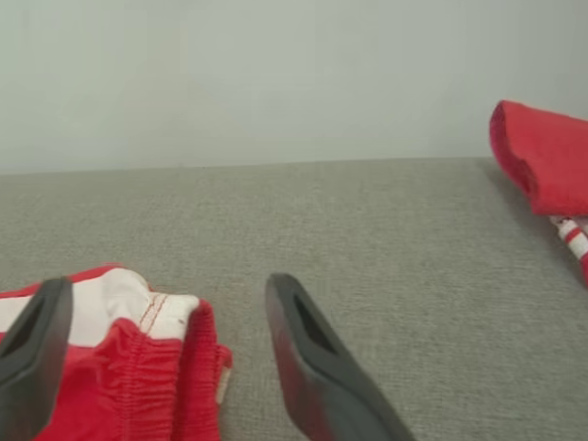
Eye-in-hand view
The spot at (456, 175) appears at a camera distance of 36.6 cm.
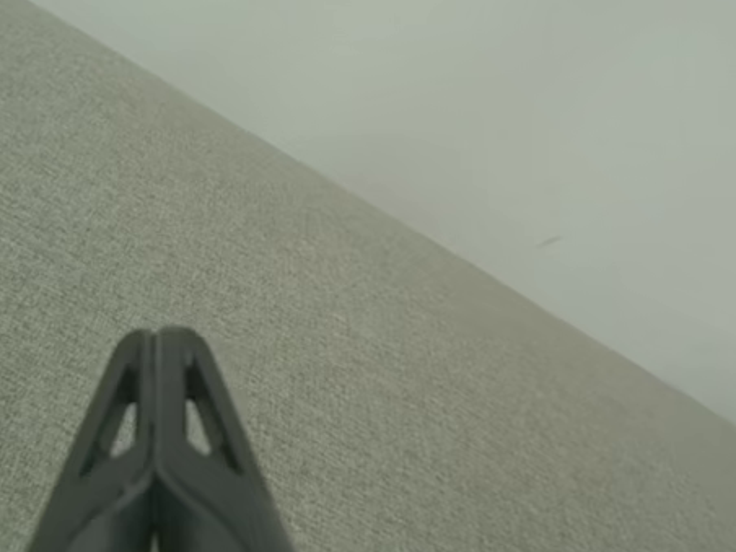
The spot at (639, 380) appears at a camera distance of 50.5 cm.
